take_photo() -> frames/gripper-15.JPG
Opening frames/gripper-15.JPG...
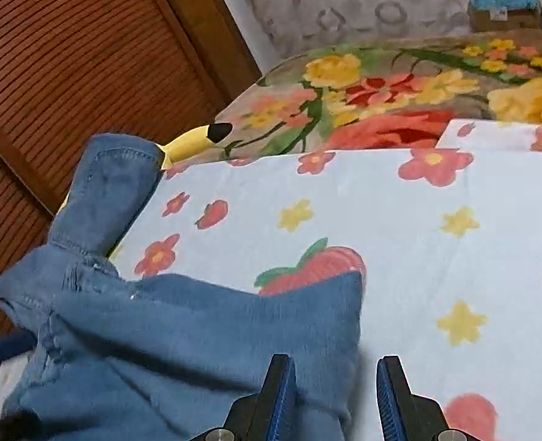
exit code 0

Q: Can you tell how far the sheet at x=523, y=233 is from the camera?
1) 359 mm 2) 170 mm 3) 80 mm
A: 2) 170 mm
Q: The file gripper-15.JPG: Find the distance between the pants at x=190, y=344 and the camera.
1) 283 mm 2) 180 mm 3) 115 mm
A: 2) 180 mm
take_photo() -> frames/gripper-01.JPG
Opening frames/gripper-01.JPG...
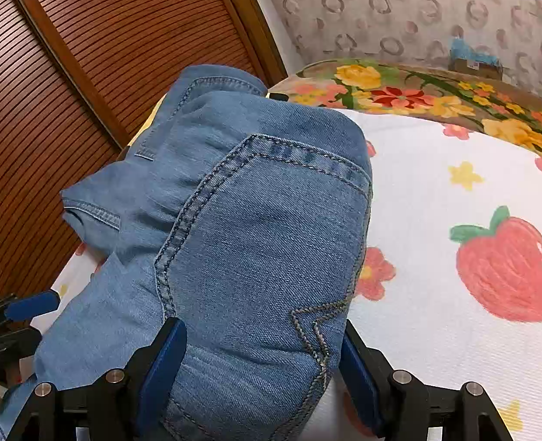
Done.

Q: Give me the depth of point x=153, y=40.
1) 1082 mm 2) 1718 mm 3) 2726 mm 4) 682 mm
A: 4) 682 mm
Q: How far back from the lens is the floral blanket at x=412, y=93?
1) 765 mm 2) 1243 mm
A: 1) 765 mm
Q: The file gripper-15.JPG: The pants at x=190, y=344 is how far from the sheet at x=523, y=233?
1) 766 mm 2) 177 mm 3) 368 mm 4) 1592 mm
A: 2) 177 mm
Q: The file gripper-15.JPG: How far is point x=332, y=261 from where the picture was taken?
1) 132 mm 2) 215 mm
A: 2) 215 mm
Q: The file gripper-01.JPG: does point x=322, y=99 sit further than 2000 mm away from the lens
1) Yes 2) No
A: 2) No
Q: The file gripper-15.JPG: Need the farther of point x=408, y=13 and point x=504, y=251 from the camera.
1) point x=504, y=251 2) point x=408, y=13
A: 2) point x=408, y=13
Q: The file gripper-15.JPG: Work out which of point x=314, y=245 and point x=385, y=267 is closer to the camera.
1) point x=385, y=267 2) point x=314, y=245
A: 1) point x=385, y=267
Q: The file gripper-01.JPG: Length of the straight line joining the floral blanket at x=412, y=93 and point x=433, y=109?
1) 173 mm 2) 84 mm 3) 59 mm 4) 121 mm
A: 4) 121 mm
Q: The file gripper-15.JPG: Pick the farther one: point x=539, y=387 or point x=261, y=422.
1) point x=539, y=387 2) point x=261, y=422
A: 1) point x=539, y=387
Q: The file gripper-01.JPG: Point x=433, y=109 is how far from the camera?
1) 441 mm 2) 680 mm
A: 2) 680 mm
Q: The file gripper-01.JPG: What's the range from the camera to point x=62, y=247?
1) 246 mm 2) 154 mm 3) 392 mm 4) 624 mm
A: 4) 624 mm
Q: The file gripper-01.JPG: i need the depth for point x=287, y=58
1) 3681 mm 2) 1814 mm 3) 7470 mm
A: 2) 1814 mm
